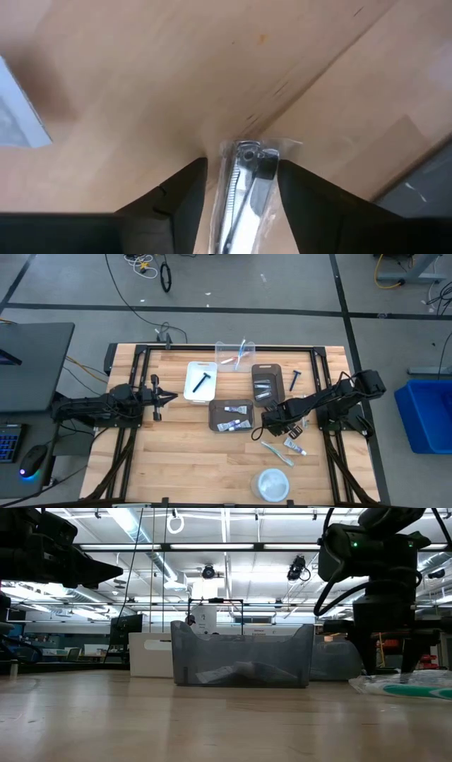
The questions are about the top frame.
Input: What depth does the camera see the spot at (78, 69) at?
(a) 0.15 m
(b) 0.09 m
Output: (b) 0.09 m
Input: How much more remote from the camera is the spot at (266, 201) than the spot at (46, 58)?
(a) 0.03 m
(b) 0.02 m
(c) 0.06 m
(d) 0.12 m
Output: (a) 0.03 m
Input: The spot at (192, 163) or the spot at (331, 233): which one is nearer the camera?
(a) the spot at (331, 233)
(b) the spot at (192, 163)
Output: (a) the spot at (331, 233)
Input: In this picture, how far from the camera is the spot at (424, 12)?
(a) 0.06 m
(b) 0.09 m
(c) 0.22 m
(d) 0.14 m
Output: (b) 0.09 m
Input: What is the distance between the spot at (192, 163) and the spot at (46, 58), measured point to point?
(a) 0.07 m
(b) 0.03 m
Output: (a) 0.07 m
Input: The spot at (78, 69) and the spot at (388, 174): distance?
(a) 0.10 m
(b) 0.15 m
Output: (b) 0.15 m
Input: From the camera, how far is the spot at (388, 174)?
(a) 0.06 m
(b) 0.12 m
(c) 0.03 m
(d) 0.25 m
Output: (b) 0.12 m
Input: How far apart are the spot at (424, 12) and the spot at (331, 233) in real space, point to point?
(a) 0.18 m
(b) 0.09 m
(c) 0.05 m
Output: (b) 0.09 m
